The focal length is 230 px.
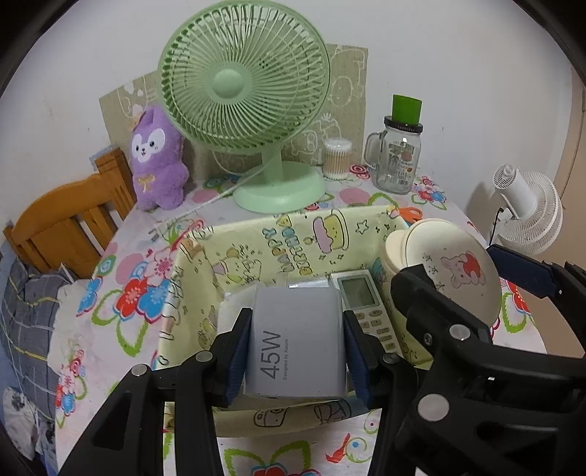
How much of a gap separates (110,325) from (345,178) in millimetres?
487

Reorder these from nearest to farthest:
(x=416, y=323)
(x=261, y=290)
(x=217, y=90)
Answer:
(x=416, y=323), (x=261, y=290), (x=217, y=90)

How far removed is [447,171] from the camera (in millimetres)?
512

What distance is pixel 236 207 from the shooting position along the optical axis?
38.1 cm

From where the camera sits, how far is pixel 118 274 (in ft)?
0.93

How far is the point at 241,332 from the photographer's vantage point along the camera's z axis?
0.310 ft

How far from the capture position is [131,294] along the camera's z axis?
10.06 inches

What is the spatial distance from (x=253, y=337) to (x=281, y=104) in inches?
9.22

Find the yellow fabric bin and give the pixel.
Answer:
(256,249)

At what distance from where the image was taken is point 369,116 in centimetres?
40.8

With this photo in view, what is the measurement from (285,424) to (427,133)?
2.033 ft

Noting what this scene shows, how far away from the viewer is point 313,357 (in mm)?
92

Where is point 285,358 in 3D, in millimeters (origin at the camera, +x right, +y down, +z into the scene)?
(-4, 45, 92)

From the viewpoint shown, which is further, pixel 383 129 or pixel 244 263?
pixel 383 129

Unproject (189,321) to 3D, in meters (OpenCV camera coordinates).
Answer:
(-0.079, 0.048, 0.150)

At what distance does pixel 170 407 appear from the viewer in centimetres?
9.0

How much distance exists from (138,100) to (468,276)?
1.936 feet

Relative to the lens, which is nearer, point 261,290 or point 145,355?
point 261,290
